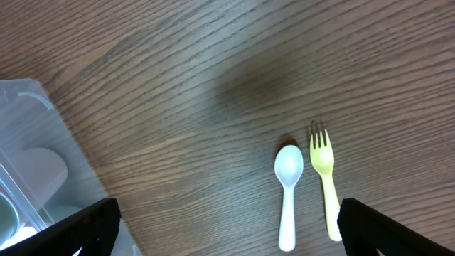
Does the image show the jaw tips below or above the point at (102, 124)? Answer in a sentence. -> In the image, the jaw tips are below the point at (102, 124).
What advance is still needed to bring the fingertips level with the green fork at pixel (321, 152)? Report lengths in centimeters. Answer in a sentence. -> The axial distance from the jaws to the green fork at pixel (321, 152) is 15.1 centimeters.
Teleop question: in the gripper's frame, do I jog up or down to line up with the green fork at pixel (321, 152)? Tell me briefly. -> The gripper should go down.
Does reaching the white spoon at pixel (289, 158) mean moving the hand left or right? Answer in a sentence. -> The side of the gripper that the white spoon at pixel (289, 158) is on is the right.
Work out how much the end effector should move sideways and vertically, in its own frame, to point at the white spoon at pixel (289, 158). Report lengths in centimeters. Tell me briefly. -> It's 7.1 centimeters right and 6.9 centimeters down.
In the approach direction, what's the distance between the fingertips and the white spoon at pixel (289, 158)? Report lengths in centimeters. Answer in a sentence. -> The approach depth from the fingertips to the white spoon at pixel (289, 158) is about 14.9 centimeters.
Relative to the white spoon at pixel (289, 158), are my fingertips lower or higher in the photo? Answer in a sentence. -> The fingertips are lower in the photo.
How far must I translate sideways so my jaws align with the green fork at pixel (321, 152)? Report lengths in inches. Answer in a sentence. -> The lateral shift required before the jaws line up with the green fork at pixel (321, 152) is 4.2 inches right.
